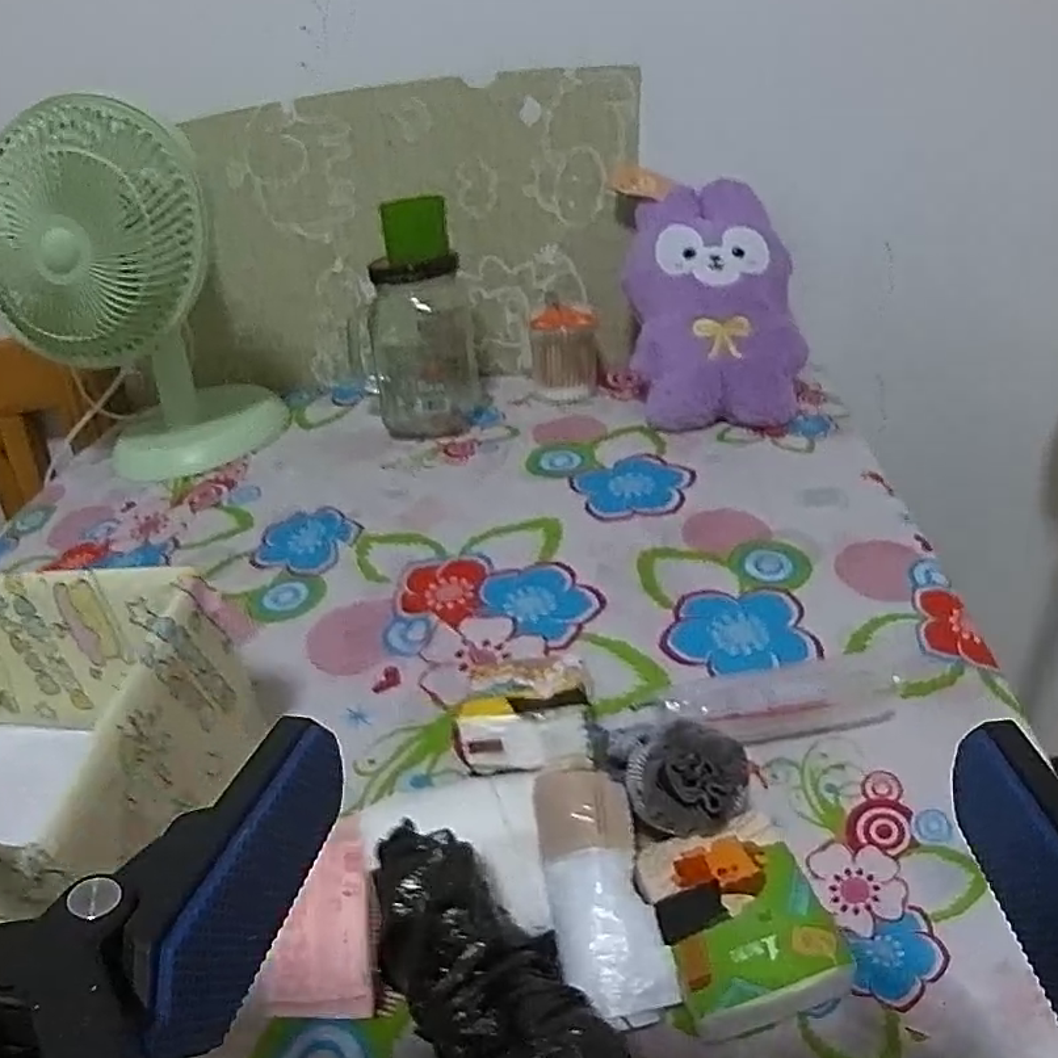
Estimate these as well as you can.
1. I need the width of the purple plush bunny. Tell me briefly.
12.1 cm or so.
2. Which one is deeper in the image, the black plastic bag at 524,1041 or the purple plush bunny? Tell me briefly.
The purple plush bunny is further away.
